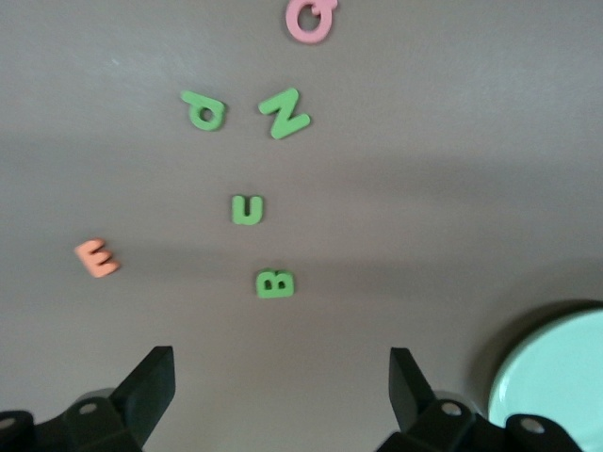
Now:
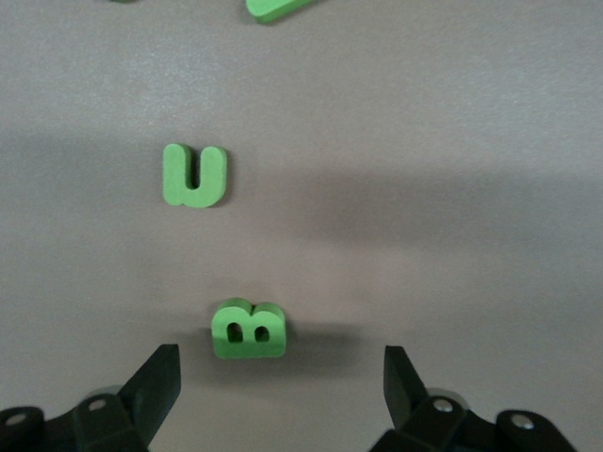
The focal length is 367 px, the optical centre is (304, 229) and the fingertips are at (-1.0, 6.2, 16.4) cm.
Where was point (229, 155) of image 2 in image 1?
[264, 199]
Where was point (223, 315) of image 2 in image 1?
[262, 276]
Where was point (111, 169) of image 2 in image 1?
[204, 206]
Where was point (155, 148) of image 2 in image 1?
[227, 195]
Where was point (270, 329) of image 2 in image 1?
[286, 282]
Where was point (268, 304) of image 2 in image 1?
[284, 270]
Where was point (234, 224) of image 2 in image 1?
[267, 231]
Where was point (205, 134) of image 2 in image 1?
[252, 189]
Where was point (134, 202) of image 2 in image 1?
[216, 223]
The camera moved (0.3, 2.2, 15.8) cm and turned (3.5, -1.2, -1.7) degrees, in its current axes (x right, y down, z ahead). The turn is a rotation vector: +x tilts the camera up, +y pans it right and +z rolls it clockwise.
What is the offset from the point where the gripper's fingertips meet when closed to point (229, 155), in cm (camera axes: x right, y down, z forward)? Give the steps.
Same point in image 1: (264, 199)
Lens distortion: small
With the camera's turn undone = (264, 199) rotated by (-3.5, 1.2, 1.7) degrees = (272, 220)
Disparity in y = 220 - 155 = 65 px
Pixels from centre = 220 - 229 = -9 px
Depth = (focal length * move down - pixels from centre * move ahead) / disparity = (367 * 2.2 - (-9) * 15.8) / 65 = (807.4 - (-142.2)) / 65 = 949.6 / 65 = 14.6 cm
Right of the camera = (x - centre x) * depth / focal length = (229 - 304) * 14.6 / 367 = -3.0 cm
Down from the camera = (y - centre y) * depth / focal length = (155 - 229) * 14.6 / 367 = -2.9 cm
From the fingertips = (right, down, depth) - fingertips = (-3.0, -2.9, 14.6) - (-1.0, 6.2, 16.4) = (-2.0, -9.1, -1.8) cm
Would closing now pinch that exact spot? no
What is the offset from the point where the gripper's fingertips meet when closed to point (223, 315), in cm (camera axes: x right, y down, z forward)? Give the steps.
Same point in image 1: (262, 276)
Lens distortion: small
With the camera's turn undone = (262, 276) rotated by (-3.5, 1.2, 1.7) degrees = (268, 298)
Disparity in x = 268 - 223 = 45 px
Pixels from centre = 268 - 304 = -36 px
Depth = (focal length * move right - pixels from centre * move ahead) / disparity = (367 * 0.3 - (-36) * 15.8) / 45 = (110.1 - (-568.8)) / 45 = 678.9 / 45 = 15.1 cm
Right of the camera = (x - centre x) * depth / focal length = (223 - 304) * 15.1 / 367 = -3.3 cm
Down from the camera = (y - centre y) * depth / focal length = (315 - 229) * 15.1 / 367 = 3.5 cm
From the fingertips = (right, down, depth) - fingertips = (-3.3, 3.5, 15.1) - (-1.0, 6.2, 16.4) = (-2.3, -2.7, -1.3) cm
Would closing now pinch that exact spot? no
